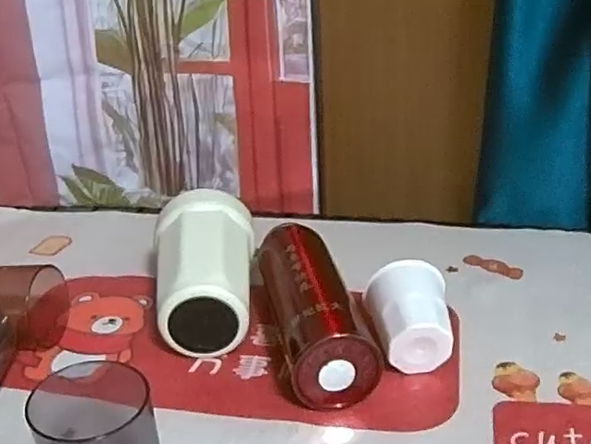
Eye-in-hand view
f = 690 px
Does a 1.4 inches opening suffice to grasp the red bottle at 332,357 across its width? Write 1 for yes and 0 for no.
0

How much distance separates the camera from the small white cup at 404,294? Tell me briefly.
Looking through the camera, the small white cup at 404,294 is about 0.507 metres away.

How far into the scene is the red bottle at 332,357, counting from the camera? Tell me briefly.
The red bottle at 332,357 appears at a camera distance of 0.462 metres.

